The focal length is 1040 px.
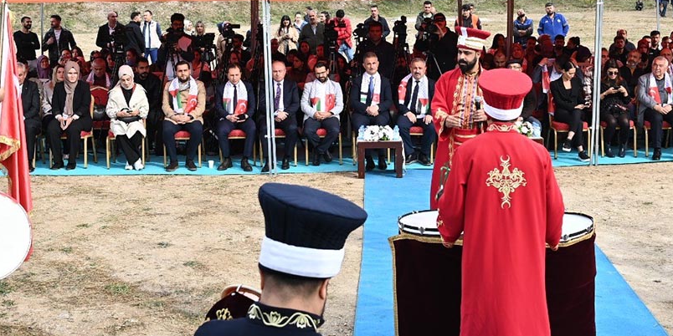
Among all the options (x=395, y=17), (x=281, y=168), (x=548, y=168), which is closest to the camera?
(x=548, y=168)

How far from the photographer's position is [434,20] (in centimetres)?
1704

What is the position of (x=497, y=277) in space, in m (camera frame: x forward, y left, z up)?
(5.56, -0.87, -0.59)

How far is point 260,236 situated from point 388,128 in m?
3.23

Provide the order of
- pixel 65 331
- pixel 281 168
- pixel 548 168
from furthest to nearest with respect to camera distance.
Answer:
1. pixel 281 168
2. pixel 65 331
3. pixel 548 168

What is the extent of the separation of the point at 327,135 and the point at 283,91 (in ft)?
2.65

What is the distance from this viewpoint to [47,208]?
11.4 m

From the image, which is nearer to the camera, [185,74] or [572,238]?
[572,238]

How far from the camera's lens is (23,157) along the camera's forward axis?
8.65 metres

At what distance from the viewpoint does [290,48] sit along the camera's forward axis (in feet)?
76.2

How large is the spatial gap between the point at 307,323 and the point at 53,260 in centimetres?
713

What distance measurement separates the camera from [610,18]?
38.2 m

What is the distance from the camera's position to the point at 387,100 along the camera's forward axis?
43.9 ft

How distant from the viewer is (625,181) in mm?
12343

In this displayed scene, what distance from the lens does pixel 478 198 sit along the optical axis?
5537mm

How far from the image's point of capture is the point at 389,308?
7.66 metres

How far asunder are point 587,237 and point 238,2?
38.5 meters

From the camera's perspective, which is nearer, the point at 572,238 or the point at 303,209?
the point at 303,209

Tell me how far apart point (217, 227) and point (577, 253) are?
4.96 meters

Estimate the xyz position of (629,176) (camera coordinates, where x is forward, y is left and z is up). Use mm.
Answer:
(12638, -3597, -107)

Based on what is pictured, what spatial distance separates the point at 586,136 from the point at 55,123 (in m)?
7.04

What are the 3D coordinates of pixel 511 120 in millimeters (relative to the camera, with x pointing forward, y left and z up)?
(5521, -937, 253)

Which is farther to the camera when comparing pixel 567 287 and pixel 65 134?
pixel 65 134
